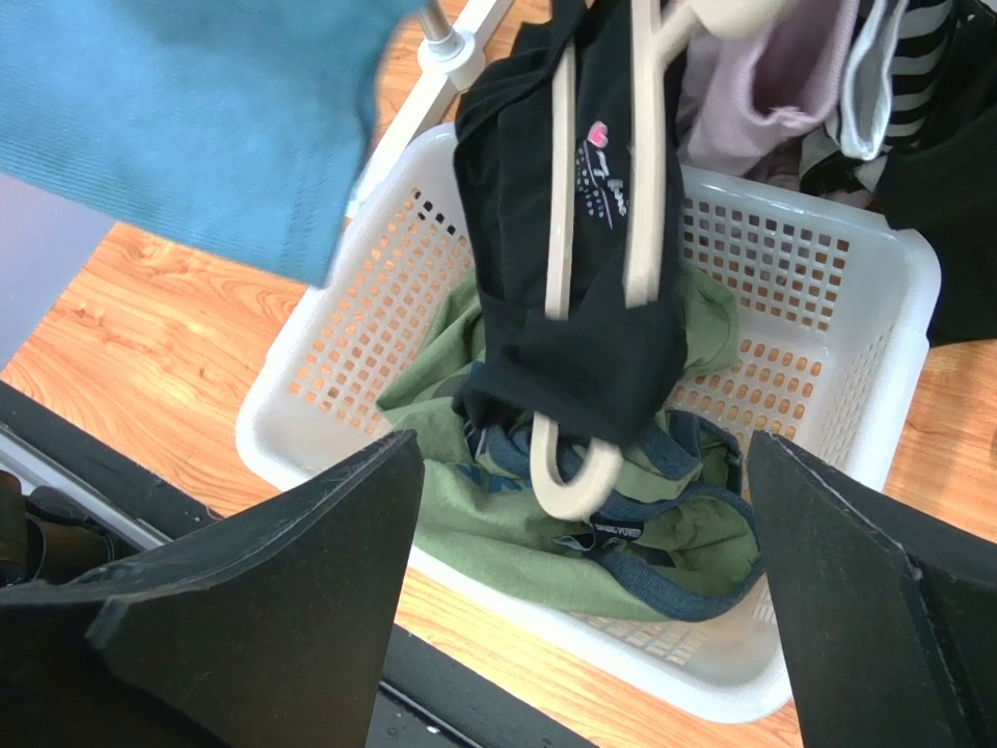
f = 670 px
(1) Moving the white basket at <831, 276> so it sits at the black garment at <974, 185>: farther from the camera, or closer to the camera?
Solution: Closer
(2) Would the black garment at <974, 185> be to the right of the fingers in this picture? Return a boolean.
Solution: True
(3) To get the white basket at <831, 276> to the horizontal middle of the wrist-camera image, which way does it need to be moved sideways?
Solution: Left
